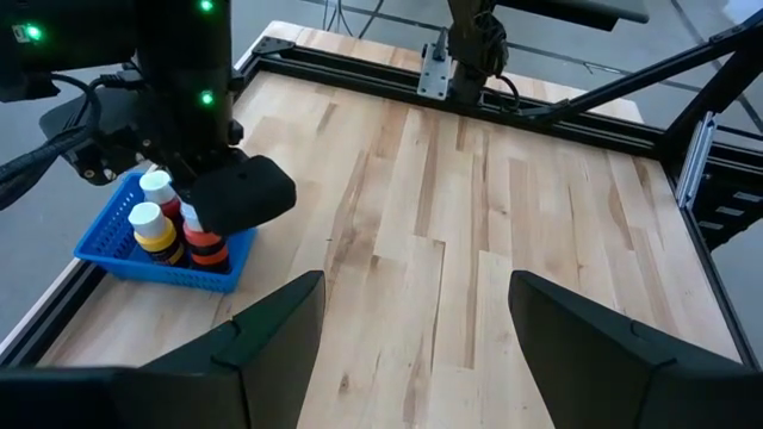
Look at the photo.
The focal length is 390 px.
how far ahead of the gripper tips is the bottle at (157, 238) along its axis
Roughly 23.3 centimeters
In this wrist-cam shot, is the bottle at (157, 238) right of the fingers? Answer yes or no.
No
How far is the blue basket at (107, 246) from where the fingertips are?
Roughly 41.4 centimeters
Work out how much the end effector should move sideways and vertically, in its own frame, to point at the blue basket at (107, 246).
Left 29.8 centimeters, down 10.7 centimeters
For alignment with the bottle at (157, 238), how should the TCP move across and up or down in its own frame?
Left 22.3 centimeters, down 8.5 centimeters
